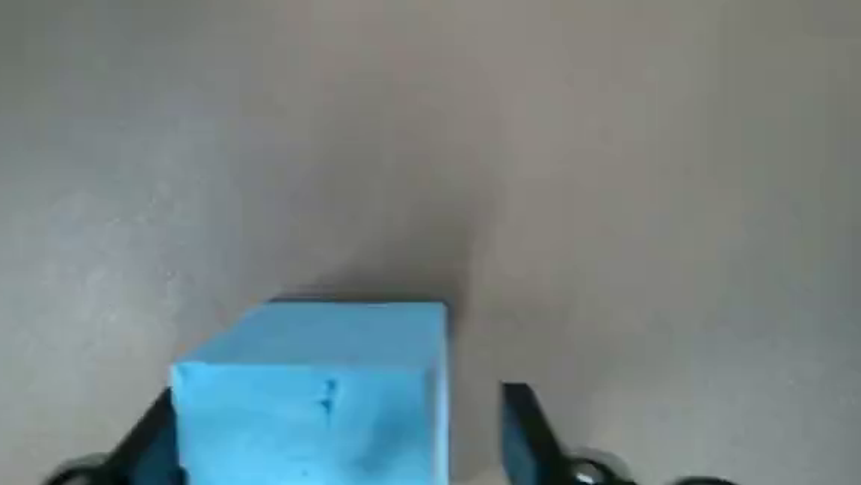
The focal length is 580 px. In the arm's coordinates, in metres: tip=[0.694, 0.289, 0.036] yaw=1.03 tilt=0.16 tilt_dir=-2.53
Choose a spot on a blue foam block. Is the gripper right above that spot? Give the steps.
Blue foam block: at (316, 428)
Where the gripper would land: (352, 394)
Error right in the image ≈ -0.002 m
Error up in the image ≈ 0.005 m, after correcting for the viewing angle (in raw pixels, the point is below the landing spot)
Image right, in the arm's axes = (cos(yaw), sin(yaw)) = (cos(1.03), sin(1.03)) = (0.515, 0.857)
Image up, in the arm's axes = (-sin(yaw), cos(yaw)) = (-0.857, 0.515)
Move = error right × image right + error up × image up = -0.002 × (0.515, 0.857) + 0.005 × (-0.857, 0.515) = (-0.005, 0.001) m
Goal = tip + move = (0.694, 0.289) + (-0.005, 0.001) = (0.689, 0.290) m
Distance to move = √((-0.005)² + 0.001²) = 0.005 m
Lined up (within 0.02 m)? 0.005 < 0.02, so yes
